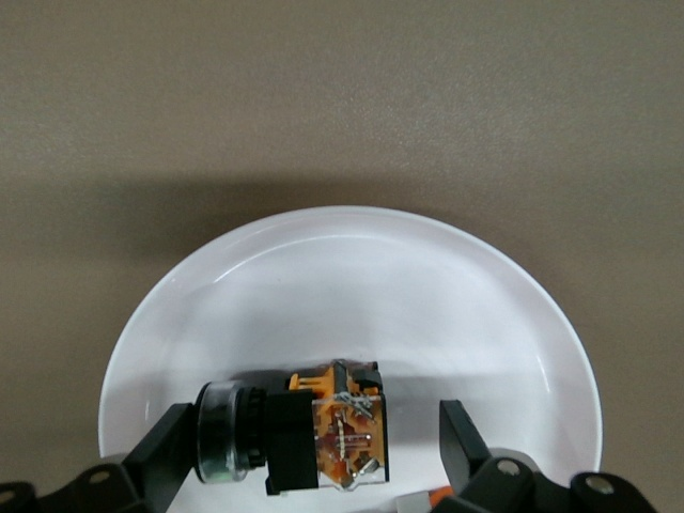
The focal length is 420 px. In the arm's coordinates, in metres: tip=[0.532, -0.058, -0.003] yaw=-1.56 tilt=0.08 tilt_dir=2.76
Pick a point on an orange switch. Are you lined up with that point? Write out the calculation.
Orange switch: at (305, 434)
Spot straight below the gripper: (317, 408)
Gap right in the picture ~ -0.002 m
Gap up in the picture ~ 0.005 m (as if seen from straight overhead; perspective puts the point's pixel below the landing spot)
Picture right, in the arm's axes = (cos(yaw), sin(yaw)) = (cos(-1.56), sin(-1.56)) = (0.011, -1.000)
Picture up, in the arm's axes = (-sin(yaw), cos(yaw)) = (1.000, 0.011)
Move = gap right * picture right + gap up * picture up = -0.002 * (0.011, -1.000) + 0.005 * (1.000, 0.011) = (0.005, 0.002) m
Target = tip + move = (0.532, -0.058) + (0.005, 0.002) = (0.537, -0.056) m
Distance to move = sqrt(0.005**2 + 0.002**2) = 0.005 m
Lined up (within 0.02 m)? 0.005 < 0.02, so yes
